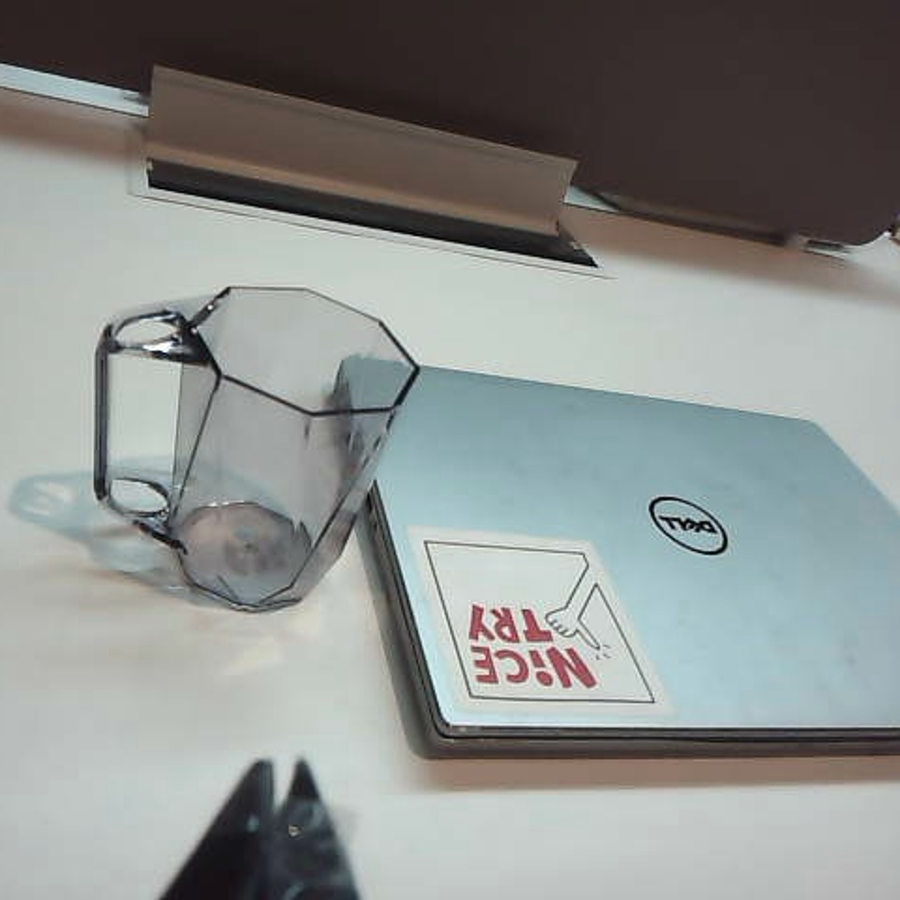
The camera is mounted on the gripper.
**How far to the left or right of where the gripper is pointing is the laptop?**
Right 154 mm

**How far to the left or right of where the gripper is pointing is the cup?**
Left 24 mm

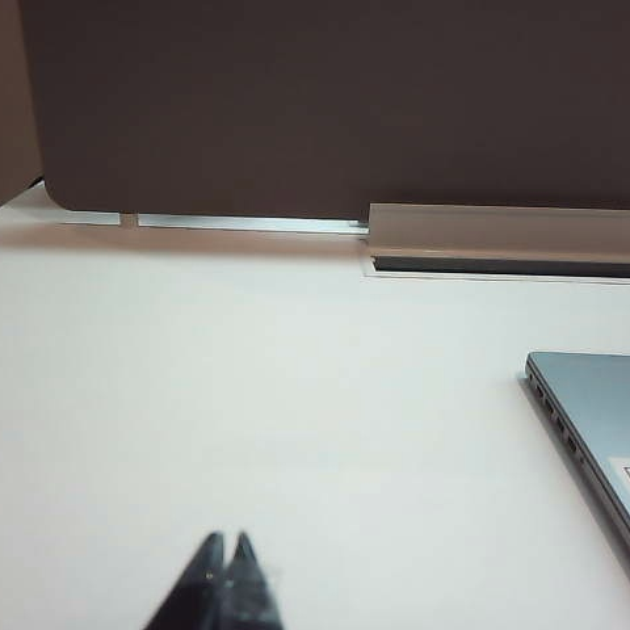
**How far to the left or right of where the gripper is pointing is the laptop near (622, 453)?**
Right 207 mm

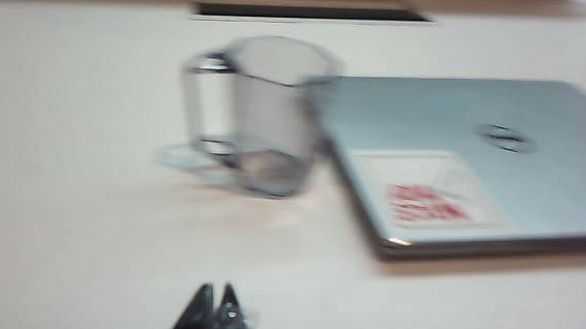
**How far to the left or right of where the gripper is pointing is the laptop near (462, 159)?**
Right 171 mm

